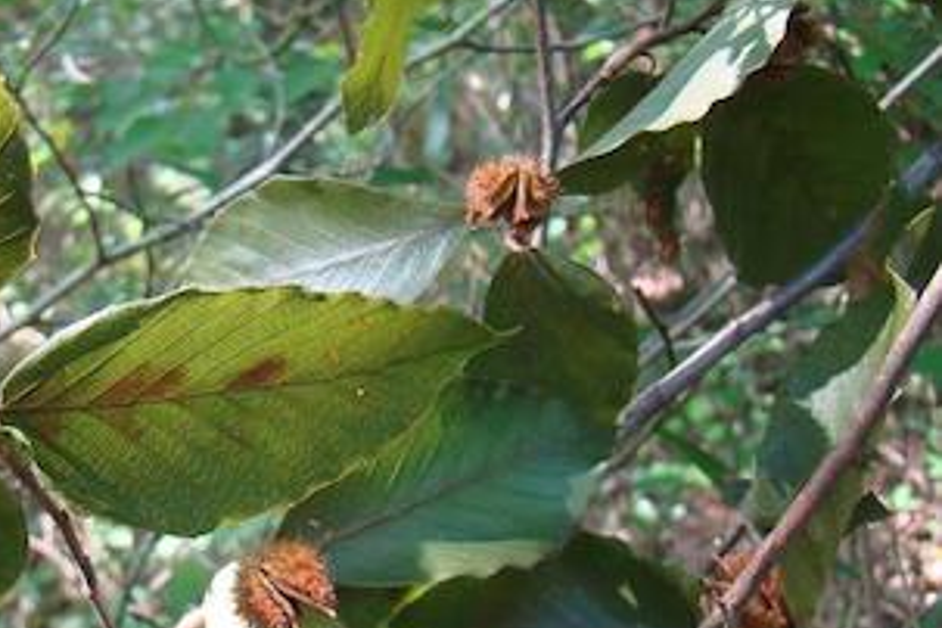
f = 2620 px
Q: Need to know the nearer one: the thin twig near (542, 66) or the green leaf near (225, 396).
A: The green leaf
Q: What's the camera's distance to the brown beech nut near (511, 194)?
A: Approximately 43.4 cm
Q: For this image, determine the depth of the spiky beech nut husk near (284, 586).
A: Approximately 42.1 cm
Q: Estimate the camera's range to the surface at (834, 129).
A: Approximately 46.1 cm
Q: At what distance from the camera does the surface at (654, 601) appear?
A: Approximately 46.2 cm
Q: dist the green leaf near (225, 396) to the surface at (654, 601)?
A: Approximately 11.6 cm
